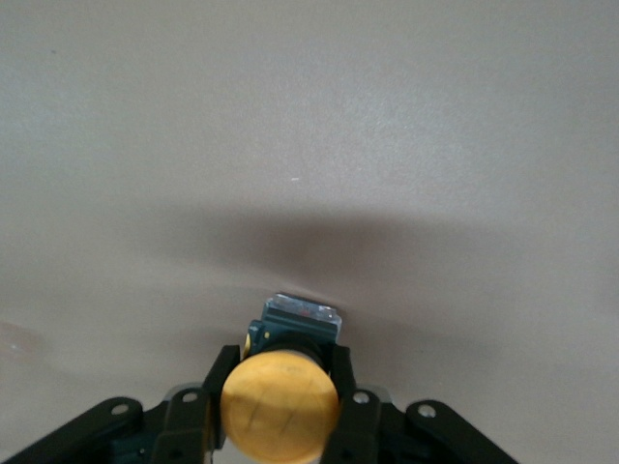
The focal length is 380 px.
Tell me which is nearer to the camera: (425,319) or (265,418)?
(265,418)

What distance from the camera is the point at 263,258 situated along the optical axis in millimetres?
199

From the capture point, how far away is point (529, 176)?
184 mm

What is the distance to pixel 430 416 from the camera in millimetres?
105

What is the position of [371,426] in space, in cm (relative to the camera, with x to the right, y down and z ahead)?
(1.6, 5.3, 10.2)

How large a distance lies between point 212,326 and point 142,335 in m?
0.04

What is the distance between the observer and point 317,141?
19.0 centimetres

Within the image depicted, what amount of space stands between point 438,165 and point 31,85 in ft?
0.72

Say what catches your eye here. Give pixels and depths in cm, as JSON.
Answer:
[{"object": "orange-yellow cap", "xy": [280, 406], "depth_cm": 12.2}]

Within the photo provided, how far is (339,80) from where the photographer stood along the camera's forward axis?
0.610 feet

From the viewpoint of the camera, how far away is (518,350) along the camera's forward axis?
0.637ft

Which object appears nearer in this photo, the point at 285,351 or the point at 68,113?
the point at 285,351

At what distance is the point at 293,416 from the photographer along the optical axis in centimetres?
12.2

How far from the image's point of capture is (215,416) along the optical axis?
0.406 feet

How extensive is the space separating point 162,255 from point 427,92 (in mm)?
162

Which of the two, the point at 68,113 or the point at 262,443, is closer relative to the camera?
the point at 262,443

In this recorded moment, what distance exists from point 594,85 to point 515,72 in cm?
3.7

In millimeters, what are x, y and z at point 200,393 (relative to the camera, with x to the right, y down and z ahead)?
(-35, 51, 119)
